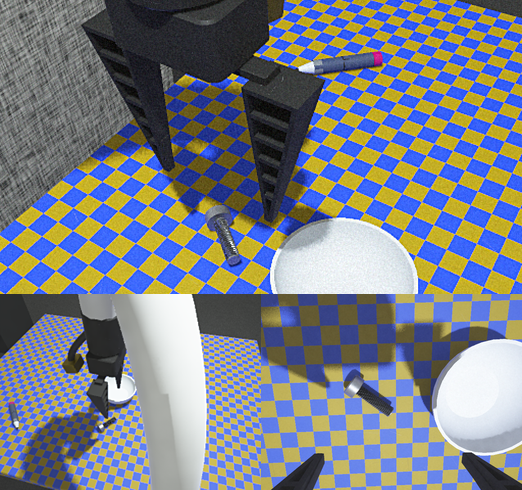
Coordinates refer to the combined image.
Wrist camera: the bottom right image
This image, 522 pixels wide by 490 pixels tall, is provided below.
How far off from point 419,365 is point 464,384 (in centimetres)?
5.3

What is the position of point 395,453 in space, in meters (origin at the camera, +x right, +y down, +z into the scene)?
(0.004, 0.072, 0.221)

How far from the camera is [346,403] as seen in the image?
201 millimetres

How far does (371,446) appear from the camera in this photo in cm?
21.6

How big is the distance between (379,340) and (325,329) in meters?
0.055

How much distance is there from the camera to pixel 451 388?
0.671 feet

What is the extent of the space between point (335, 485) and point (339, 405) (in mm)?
104

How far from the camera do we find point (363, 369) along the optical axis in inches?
7.65

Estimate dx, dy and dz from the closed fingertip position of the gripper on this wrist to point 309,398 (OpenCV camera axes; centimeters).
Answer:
(-9.0, -3.5, 7.8)

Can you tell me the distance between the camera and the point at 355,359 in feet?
0.627

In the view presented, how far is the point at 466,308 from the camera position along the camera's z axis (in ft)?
0.629

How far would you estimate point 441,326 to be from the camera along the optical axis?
193mm

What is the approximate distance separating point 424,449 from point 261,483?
0.661 ft

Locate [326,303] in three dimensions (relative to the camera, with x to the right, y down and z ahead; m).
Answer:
(-0.064, -0.086, 0.176)

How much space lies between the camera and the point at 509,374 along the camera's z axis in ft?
0.655

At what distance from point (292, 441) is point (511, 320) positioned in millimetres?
270

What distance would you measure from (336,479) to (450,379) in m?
0.178

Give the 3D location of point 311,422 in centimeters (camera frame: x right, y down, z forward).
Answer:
(-9.0, 3.4, 20.1)

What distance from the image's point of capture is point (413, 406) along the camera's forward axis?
8.24 inches
